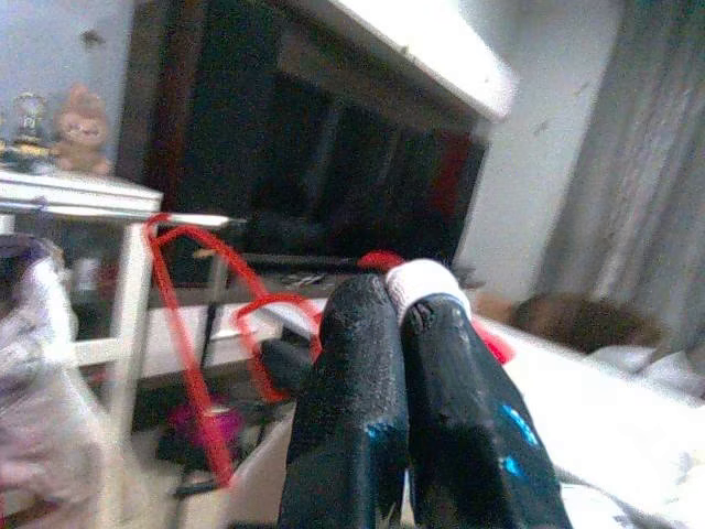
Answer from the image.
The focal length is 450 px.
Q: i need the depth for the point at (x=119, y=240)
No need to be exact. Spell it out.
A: One hundred seven centimetres.
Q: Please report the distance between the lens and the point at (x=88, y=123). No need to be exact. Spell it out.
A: One hundred nineteen centimetres.
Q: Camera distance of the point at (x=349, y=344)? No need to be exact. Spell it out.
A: Seven centimetres.
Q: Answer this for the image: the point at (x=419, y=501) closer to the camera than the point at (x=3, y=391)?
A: Yes.
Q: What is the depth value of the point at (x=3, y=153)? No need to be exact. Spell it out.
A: Eighty-nine centimetres.
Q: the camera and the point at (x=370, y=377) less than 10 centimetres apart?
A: Yes.
